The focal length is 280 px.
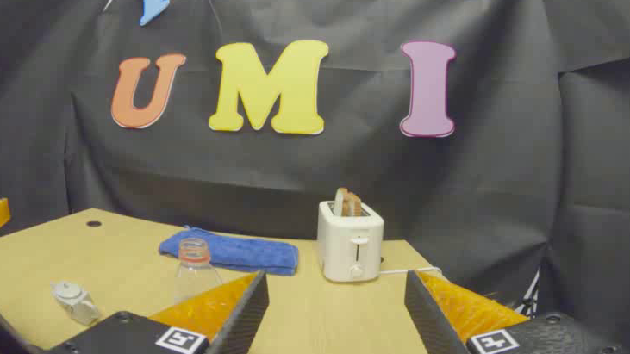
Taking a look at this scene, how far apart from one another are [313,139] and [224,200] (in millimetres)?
366

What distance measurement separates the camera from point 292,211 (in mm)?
842

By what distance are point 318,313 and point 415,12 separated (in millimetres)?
955

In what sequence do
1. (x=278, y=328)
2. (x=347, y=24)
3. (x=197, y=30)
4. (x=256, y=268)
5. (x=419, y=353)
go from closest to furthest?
(x=419, y=353) → (x=278, y=328) → (x=256, y=268) → (x=347, y=24) → (x=197, y=30)

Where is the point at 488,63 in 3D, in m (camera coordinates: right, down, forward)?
(0.507, -0.374, 0.627)

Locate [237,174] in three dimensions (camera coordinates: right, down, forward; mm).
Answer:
(-245, -6, 845)

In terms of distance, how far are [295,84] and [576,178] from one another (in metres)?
0.874

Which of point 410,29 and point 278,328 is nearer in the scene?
point 278,328

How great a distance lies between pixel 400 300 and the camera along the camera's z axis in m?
0.505

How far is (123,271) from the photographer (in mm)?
495

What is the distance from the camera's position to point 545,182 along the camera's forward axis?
57.9cm

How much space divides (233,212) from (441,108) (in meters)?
0.730

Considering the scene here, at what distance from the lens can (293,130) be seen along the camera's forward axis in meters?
0.799

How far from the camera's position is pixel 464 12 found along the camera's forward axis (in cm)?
61.2

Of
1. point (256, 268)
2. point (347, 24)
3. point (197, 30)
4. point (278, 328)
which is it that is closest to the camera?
point (278, 328)

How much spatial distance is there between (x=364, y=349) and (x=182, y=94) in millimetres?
979

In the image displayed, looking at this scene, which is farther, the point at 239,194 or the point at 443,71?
the point at 239,194

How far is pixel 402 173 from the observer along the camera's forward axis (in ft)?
2.515

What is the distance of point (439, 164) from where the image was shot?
2.408ft

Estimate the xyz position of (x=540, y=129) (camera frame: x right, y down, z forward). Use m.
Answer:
(0.638, -0.139, 0.576)

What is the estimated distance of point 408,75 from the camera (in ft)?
2.283

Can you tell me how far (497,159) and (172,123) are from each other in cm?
105.7

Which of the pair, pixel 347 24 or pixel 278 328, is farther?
pixel 347 24
